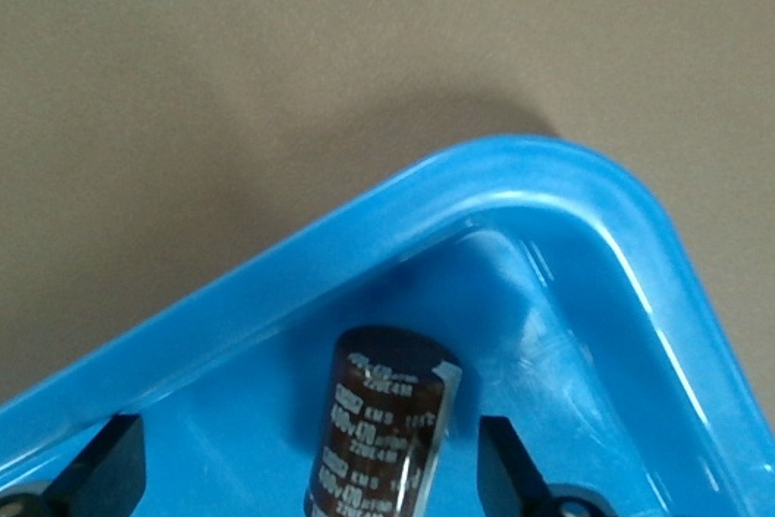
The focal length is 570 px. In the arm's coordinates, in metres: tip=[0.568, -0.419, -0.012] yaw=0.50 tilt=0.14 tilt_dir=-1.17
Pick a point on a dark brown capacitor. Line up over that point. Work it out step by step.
Dark brown capacitor: at (379, 463)
Going straight down, the gripper lands at: (310, 447)
Error right in the picture: about 0.019 m
Error up in the picture: about 0.018 m, after correcting for the viewing angle (in raw pixels, the point is below the landing spot)
Picture right, in the arm's axes = (cos(yaw), sin(yaw)) = (cos(0.50), sin(0.50)) = (0.878, 0.479)
Picture up, in the arm's axes = (-sin(yaw), cos(yaw)) = (-0.479, 0.878)
Move = error right * picture right + error up * picture up = 0.019 * (0.878, 0.479) + 0.018 * (-0.479, 0.878) = (0.008, 0.025) m
Goal = tip + move = (0.568, -0.419) + (0.008, 0.025) = (0.576, -0.394) m
Distance to move = sqrt(0.008^2 + 0.025^2) = 0.026 m
Lined up already (within 0.02 m)? 0.026 >= 0.02, so no
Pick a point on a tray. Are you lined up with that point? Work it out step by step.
Tray: at (313, 270)
Going straight down, the gripper lands at: (310, 447)
Error right in the picture: about 0.005 m
Error up in the picture: about 0.064 m
Picture right, in the arm's axes = (cos(yaw), sin(yaw)) = (cos(0.50), sin(0.50)) = (0.878, 0.479)
Picture up, in the arm's axes = (-sin(yaw), cos(yaw)) = (-0.479, 0.878)
Move = error right * picture right + error up * picture up = 0.005 * (0.878, 0.479) + 0.064 * (-0.479, 0.878) = (-0.026, 0.059) m
Goal = tip + move = (0.568, -0.419) + (-0.026, 0.059) = (0.542, -0.360) m
Distance to move = sqrt((-0.026)^2 + 0.059^2) = 0.064 m
Lined up (within 0.02 m)? 0.064 >= 0.02, so no
